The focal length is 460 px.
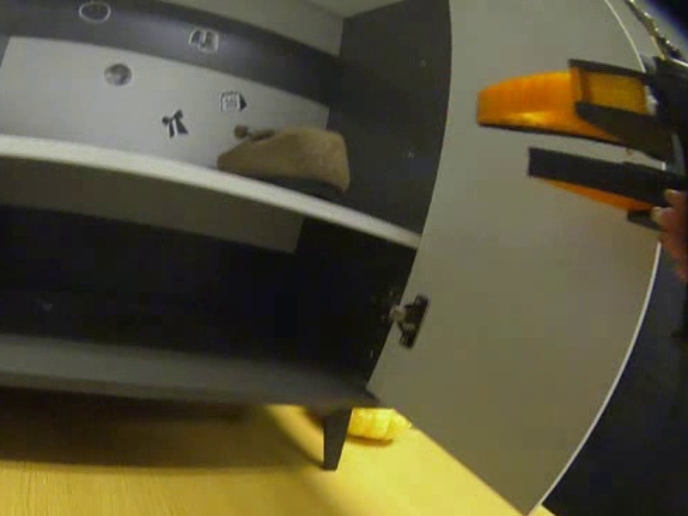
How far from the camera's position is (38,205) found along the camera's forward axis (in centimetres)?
46.9

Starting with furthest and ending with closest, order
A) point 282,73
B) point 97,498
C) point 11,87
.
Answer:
point 282,73 → point 11,87 → point 97,498

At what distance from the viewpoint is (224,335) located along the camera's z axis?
1.667ft

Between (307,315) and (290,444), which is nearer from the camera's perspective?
(290,444)

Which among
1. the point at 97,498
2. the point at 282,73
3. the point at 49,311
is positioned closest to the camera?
the point at 97,498

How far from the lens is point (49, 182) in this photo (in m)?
0.473

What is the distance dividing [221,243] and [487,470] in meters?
0.467

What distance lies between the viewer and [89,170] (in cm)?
50.3

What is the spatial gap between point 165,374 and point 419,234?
0.334 meters

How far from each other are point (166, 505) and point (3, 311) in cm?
27.9

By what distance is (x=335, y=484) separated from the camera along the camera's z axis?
46.5 cm

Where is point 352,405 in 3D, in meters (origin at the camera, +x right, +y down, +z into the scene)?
(0.015, 0.169, 0.450)

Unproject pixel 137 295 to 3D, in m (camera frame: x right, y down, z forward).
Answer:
(-0.275, 0.054, 0.554)

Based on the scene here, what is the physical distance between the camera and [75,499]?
0.891ft

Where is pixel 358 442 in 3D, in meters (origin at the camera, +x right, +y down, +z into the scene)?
(0.036, 0.286, 0.598)

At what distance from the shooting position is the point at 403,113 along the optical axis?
58.9cm

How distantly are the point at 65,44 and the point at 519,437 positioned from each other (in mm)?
727

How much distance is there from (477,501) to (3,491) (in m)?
0.599

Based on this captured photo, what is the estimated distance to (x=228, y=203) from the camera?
615 mm

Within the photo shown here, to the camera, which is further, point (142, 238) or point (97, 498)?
point (142, 238)

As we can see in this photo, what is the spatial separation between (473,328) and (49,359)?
38.1cm

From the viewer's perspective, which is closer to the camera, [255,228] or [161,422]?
[161,422]

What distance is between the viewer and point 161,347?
0.400 m
